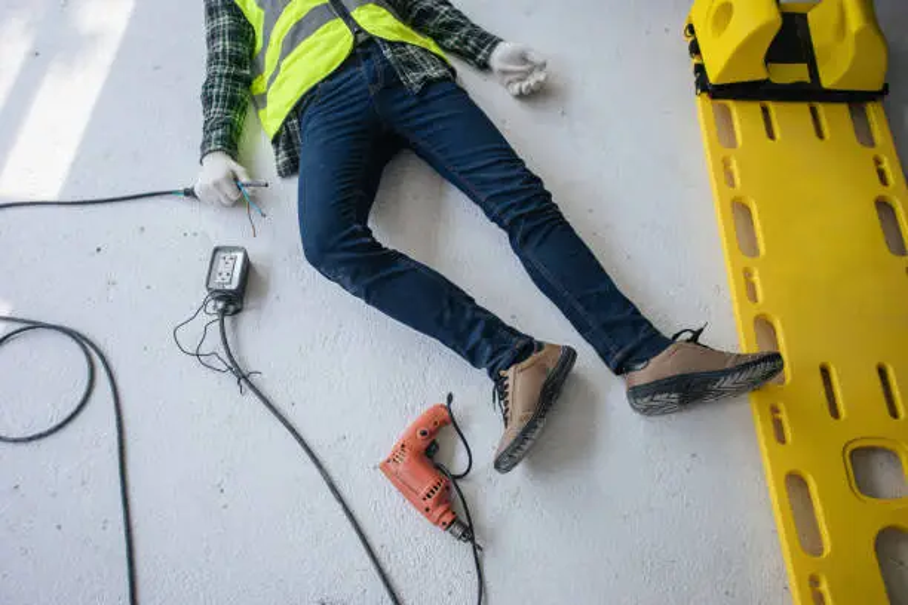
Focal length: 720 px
### Tell me the distance between the camera and the boot sole located at column 702, row 386.
~1.18 m

### Find the depth of the orange power drill located at column 425, row 472.
~1.25 m

### Please report how much more distance separates the camera from the blue jeans located at column 484, row 177 than from the tan work boot located at column 696, row 375.
~0.19 m

### If I drew a straight line from the blue jeans located at column 484, row 177 to the orange power drill located at column 425, row 472, how long would it be?
~0.56 m

### Please report the distance between the lens and pixel column 818, row 223.
~1.42 m

### Of the two, pixel column 89, row 6 and pixel column 767, row 71, which one is farther back?
pixel column 89, row 6

### distance pixel column 155, row 298 and the boot sole located at column 702, row 386
~1.06 m

### Depth of pixel column 155, row 298 from the viewer?
~1.46 m

